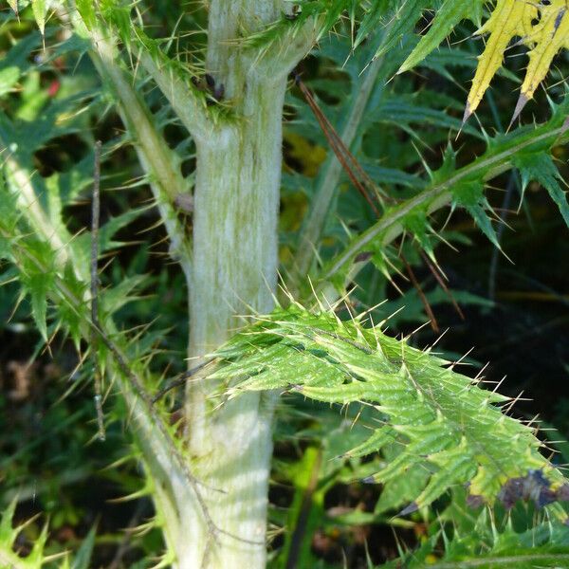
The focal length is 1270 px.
how big is the thin brown stick at pixel 94,283 lengthwise
I need it in meters.

around 0.110 m

Any idea how wide the thin brown stick at pixel 94,283 is? I need it in meters.

around 0.002 m

Along the viewing direction, how far away is the thin brown stick at pixel 94,283? I need it in meters.

around 0.460 m

